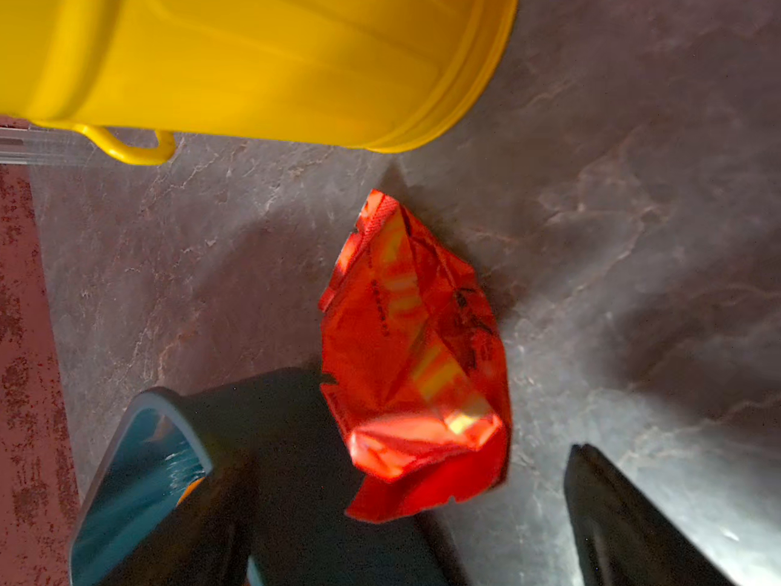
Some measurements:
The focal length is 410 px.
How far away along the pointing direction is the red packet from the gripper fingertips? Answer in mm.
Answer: 23 mm.
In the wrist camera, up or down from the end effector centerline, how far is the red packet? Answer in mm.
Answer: Up: 17 mm.
